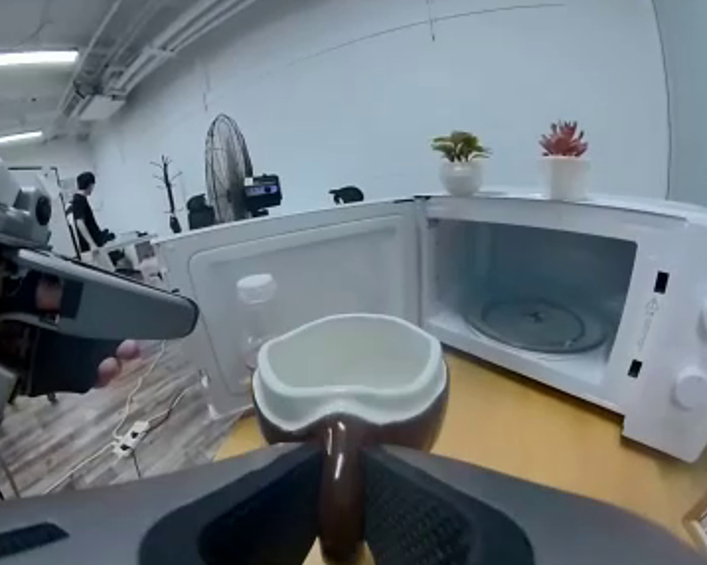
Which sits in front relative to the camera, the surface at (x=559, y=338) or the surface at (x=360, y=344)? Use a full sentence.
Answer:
Between the surface at (x=360, y=344) and the surface at (x=559, y=338), the nearer to the camera turns out to be the surface at (x=360, y=344).
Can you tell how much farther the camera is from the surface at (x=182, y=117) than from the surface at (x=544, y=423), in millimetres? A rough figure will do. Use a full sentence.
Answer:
Along the optical axis, the surface at (x=182, y=117) is offset behind the surface at (x=544, y=423) by 2814 mm.
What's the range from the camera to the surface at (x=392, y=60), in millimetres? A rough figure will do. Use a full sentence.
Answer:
The surface at (x=392, y=60) sits 1907 mm from the camera.
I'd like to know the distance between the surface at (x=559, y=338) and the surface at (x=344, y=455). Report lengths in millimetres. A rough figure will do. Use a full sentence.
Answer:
The real-world distance between the surface at (x=559, y=338) and the surface at (x=344, y=455) is approximately 436 mm.
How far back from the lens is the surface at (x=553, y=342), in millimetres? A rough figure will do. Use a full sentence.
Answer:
The distance from the camera to the surface at (x=553, y=342) is 390 mm.
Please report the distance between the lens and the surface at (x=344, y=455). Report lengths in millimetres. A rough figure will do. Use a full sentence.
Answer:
The camera is separated from the surface at (x=344, y=455) by 99 mm.
